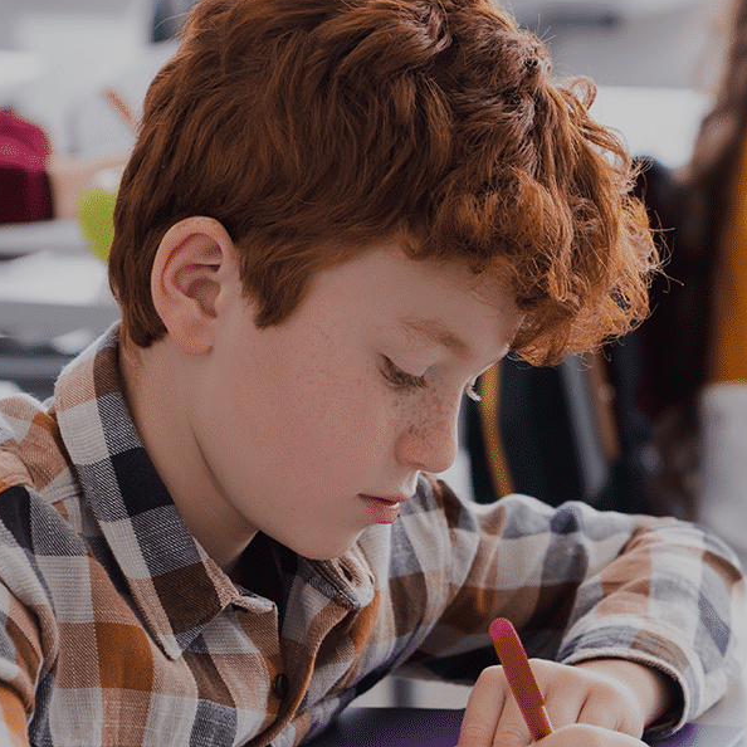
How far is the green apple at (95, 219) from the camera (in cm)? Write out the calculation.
Opposite edges: (99, 182), (93, 252)
Real size ≈ 7.2 cm
Size in the image = √((99 − 93)² + (252 − 182)²) = 70 px
Focal length ≈ 2220 px
Distance = focal length × real size / size in the image = 2220 × 7.2 / 70 = 228.3 cm
